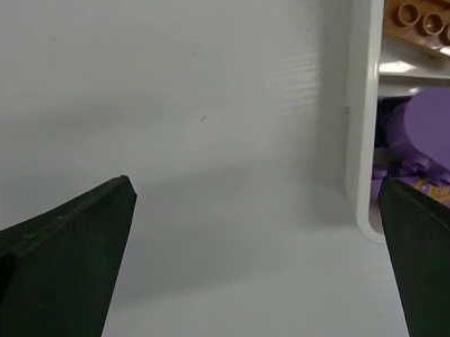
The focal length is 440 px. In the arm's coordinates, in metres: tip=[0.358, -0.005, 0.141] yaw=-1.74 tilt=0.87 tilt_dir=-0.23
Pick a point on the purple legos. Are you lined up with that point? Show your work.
Purple legos: pixel (447, 136)
Going straight down, the gripper lands at: (248, 160)
Error right in the picture ≈ 0.102 m
Error up in the picture ≈ 0.015 m
Picture right, in the arm's axes = (cos(yaw), sin(yaw)) = (cos(-1.74), sin(-1.74)) = (-0.168, -0.986)
Picture up, in the arm's axes = (-sin(yaw), cos(yaw)) = (0.986, -0.168)
Move = error right × picture right + error up × picture up = 0.102 × (-0.168, -0.986) + 0.015 × (0.986, -0.168) = (-0.002, -0.103) m
Target = tip + move = (0.358, -0.005) + (-0.002, -0.103) = (0.356, -0.108) m
Length of the move = √((-0.002)² + (-0.103)²) = 0.103 m
Lined up (within 0.02 m)? 0.103 ≥ 0.02, so no
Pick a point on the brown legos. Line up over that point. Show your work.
Brown legos: pixel (429, 16)
Going straight down, the gripper lands at: (248, 160)
Error right in the picture ≈ 0.108 m
Error up in the picture ≈ 0.087 m
Picture right, in the arm's axes = (cos(yaw), sin(yaw)) = (cos(-1.74), sin(-1.74)) = (-0.168, -0.986)
Picture up, in the arm's axes = (-sin(yaw), cos(yaw)) = (0.986, -0.168)
Move = error right × picture right + error up × picture up = 0.108 × (-0.168, -0.986) + 0.087 × (0.986, -0.168) = (0.068, -0.121) m
Target = tip + move = (0.358, -0.005) + (0.068, -0.121) = (0.426, -0.126) m
Length of the move = √(0.068² + (-0.121)²) = 0.139 m
Lined up before moving (within 0.02 m)? 0.139 ≥ 0.02, so no
